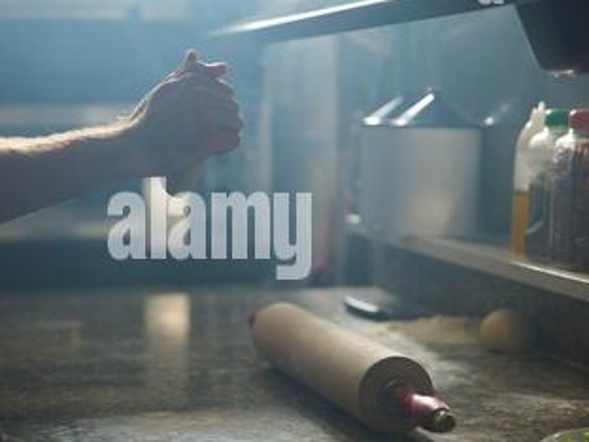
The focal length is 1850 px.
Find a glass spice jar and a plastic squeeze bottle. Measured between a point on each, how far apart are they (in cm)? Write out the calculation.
Glass spice jar: pixel (584, 191), depth: about 228.9 cm
Plastic squeeze bottle: pixel (523, 180), depth: about 248.8 cm
Difference in the image plane: about 4.6 cm
Depth difference = 248.8 - 228.9 = 19.9 cm
Straight-line distance = sqrt(difference in the image plane^2 + depth difference^2) = sqrt(4.6^2 + 19.9^2) = 20.4 cm
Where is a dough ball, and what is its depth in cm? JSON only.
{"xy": [506, 331], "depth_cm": 246.0}
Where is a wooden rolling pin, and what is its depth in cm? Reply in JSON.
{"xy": [350, 371], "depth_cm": 210.1}
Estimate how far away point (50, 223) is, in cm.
324.8
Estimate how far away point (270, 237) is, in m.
3.327
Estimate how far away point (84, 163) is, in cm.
202.1
